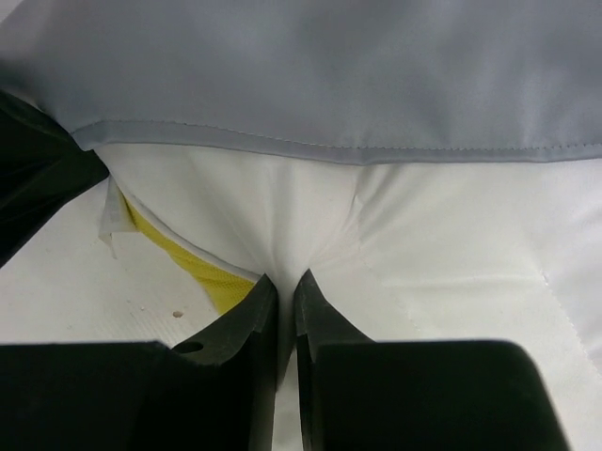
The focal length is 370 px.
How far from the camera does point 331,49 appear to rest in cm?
17.9

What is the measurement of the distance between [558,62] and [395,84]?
0.301 ft

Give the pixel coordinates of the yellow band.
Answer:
(188, 258)

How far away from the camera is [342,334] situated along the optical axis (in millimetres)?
82

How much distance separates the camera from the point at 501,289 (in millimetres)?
206

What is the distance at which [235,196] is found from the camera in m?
0.163

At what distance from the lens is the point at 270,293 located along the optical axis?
4.44 inches

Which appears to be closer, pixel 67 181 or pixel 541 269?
pixel 67 181

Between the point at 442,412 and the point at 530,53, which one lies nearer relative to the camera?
the point at 442,412

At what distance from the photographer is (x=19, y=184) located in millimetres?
119

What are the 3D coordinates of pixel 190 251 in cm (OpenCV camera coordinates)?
(-5.0, 1.0, 16.7)

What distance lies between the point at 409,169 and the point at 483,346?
162 millimetres

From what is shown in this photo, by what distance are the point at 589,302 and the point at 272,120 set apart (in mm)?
211

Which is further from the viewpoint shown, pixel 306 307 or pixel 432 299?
pixel 432 299

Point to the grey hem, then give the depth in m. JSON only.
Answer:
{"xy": [329, 150], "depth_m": 0.180}

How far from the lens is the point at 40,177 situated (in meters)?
0.127

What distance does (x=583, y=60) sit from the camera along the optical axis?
19.6cm

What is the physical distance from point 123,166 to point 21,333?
12.0 cm

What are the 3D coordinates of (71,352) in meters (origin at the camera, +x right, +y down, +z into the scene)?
(-0.021, 0.011, 0.034)
